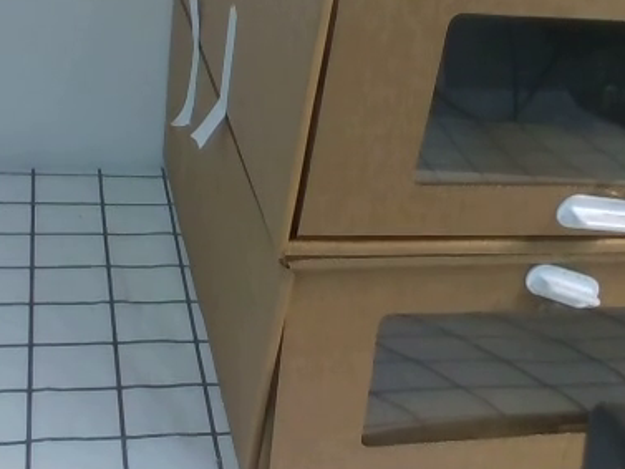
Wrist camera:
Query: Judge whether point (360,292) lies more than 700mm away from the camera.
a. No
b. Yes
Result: a.
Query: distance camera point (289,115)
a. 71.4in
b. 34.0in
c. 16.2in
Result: c.
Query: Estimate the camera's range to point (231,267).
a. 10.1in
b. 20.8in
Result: b.
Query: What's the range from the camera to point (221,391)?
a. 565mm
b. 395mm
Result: a.
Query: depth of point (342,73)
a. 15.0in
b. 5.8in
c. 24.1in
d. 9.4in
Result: a.
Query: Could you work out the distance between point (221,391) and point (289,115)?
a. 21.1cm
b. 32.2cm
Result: a.
